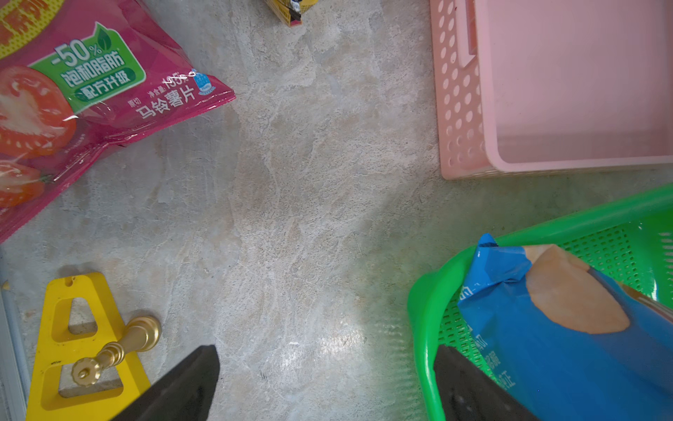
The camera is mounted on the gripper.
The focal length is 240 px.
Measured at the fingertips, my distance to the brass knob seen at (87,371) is 184 millimeters.
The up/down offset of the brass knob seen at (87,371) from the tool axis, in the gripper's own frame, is 72 millimeters down.
